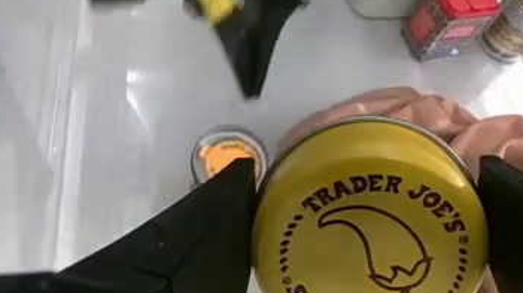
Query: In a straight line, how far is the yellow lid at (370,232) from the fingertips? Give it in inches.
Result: 0.7
